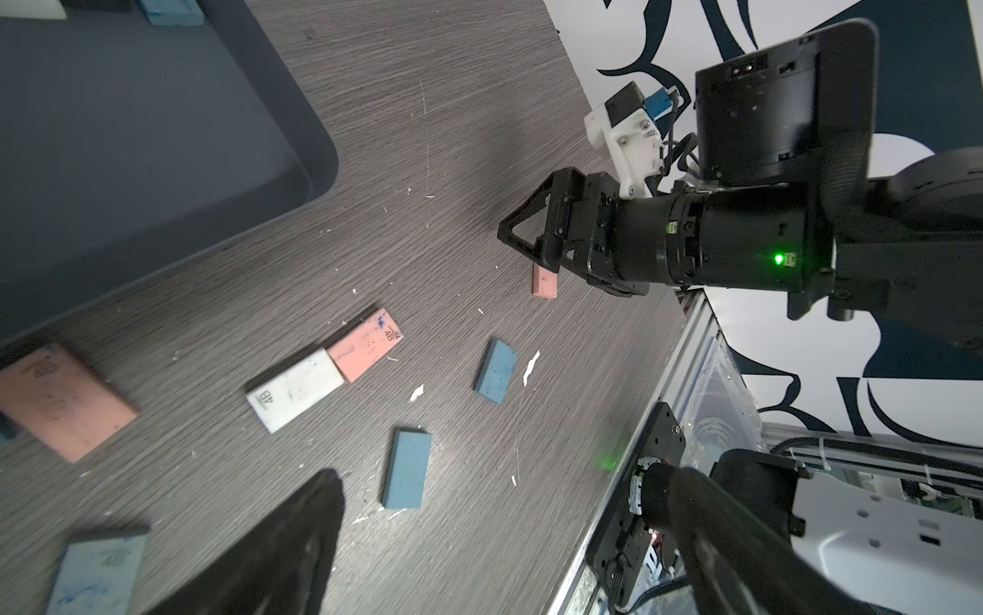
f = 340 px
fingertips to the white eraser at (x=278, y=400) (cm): 16
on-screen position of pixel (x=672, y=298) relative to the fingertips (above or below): above
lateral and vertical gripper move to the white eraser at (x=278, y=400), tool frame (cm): 13 left / 5 down
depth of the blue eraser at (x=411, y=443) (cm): 24
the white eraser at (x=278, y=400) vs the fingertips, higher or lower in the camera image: higher
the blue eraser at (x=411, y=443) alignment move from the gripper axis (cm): 6 left / 10 down
